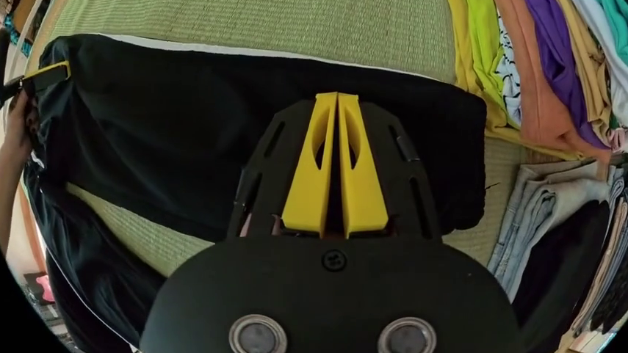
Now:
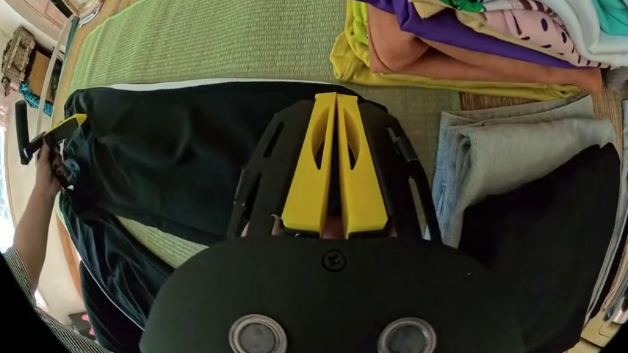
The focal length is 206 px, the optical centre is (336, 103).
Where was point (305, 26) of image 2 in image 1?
[414, 49]
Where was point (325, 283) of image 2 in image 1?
on the gripper
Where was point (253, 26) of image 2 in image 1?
[350, 27]
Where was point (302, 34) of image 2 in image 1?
[411, 57]
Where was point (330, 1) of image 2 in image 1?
[438, 29]
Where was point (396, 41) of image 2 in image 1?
[557, 123]
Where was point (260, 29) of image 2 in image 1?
[361, 35]
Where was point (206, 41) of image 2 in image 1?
[277, 25]
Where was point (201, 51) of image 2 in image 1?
[269, 37]
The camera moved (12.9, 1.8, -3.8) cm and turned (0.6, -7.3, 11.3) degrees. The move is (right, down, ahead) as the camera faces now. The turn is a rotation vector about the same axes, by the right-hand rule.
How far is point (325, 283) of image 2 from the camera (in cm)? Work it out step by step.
In image 1: it moves with the camera, so can't triangulate
Depth by eye ≈ 4.0 cm
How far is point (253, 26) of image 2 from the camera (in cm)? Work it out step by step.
In image 1: (350, 27)
Lens distortion: too large to triangulate
Depth by eye ≈ 23.6 cm
